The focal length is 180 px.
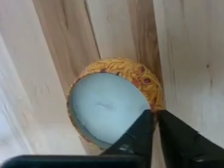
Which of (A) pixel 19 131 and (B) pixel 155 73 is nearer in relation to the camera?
(B) pixel 155 73

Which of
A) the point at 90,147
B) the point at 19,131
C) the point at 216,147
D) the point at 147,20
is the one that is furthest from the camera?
the point at 19,131

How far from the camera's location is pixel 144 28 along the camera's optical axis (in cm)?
12.0

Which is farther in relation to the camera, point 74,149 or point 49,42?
point 74,149

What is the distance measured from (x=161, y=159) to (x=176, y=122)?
0.294 feet

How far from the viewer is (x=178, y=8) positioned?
10.7cm

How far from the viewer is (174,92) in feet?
0.42

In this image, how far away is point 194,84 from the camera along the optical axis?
0.12 m

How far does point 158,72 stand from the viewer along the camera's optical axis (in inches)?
4.98

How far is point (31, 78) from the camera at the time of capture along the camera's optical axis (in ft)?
0.58

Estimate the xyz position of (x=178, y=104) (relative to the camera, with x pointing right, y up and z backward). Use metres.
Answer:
(0.049, -0.016, -0.130)

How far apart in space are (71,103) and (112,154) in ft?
0.25

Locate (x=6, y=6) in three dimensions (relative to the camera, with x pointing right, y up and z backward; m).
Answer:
(-0.081, 0.061, -0.157)

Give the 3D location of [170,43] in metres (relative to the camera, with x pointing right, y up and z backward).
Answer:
(0.039, 0.027, -0.116)

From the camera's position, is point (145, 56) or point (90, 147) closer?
point (145, 56)

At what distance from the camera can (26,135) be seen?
8.51 inches

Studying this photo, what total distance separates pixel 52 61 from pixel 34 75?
0.087 ft

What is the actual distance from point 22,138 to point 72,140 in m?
0.07

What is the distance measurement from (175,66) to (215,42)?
0.03 metres

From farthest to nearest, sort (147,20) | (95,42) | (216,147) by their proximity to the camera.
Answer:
(95,42) > (147,20) > (216,147)

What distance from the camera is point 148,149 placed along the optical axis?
2.53 inches

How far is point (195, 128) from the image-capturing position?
0.432ft

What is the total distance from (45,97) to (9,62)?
44mm
